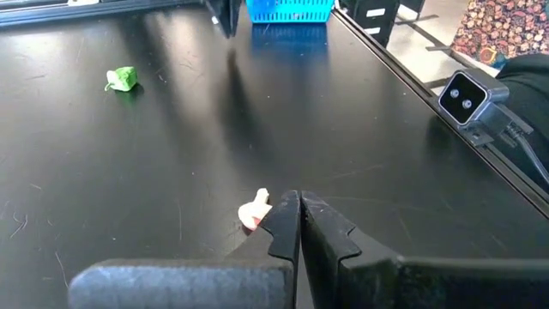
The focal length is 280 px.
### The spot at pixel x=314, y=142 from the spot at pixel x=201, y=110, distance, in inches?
Taking depth into account, the spot at pixel x=314, y=142 and the spot at pixel x=201, y=110 are 5.2 inches apart.

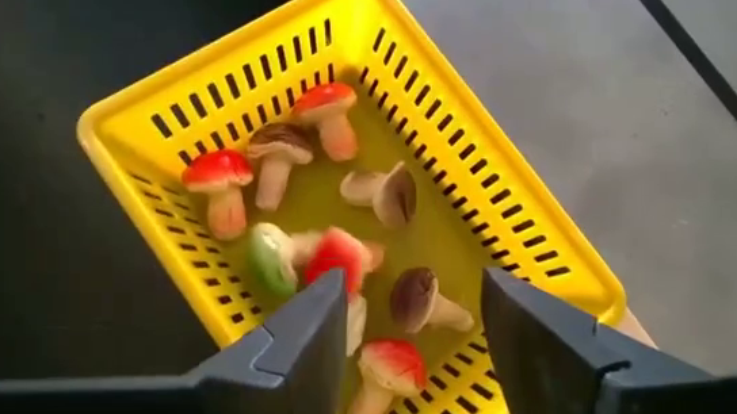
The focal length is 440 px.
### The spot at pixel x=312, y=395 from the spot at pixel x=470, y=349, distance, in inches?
Taking depth into account, the spot at pixel x=312, y=395 and the spot at pixel x=470, y=349 are 4.9 inches apart.

